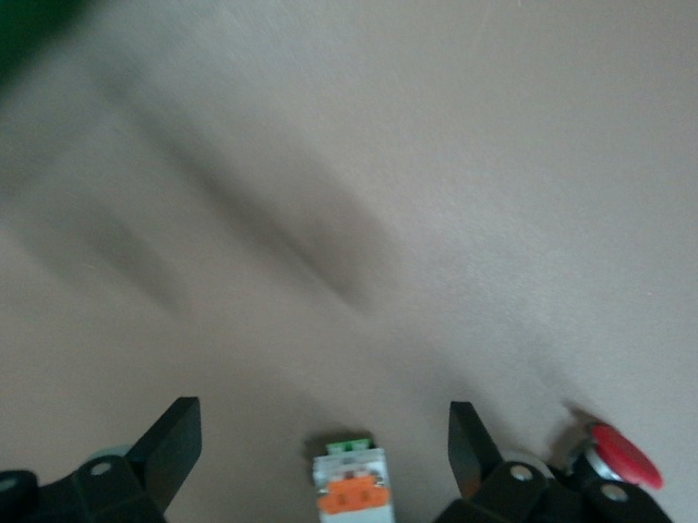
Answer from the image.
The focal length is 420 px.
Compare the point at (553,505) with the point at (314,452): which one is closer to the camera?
The point at (553,505).
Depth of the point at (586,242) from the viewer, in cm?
20.9 cm.
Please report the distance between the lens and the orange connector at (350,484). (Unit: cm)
21.4 cm.
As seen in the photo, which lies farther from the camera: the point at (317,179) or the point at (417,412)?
The point at (417,412).
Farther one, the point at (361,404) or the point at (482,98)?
The point at (361,404).
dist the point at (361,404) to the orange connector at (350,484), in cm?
4.0 cm.
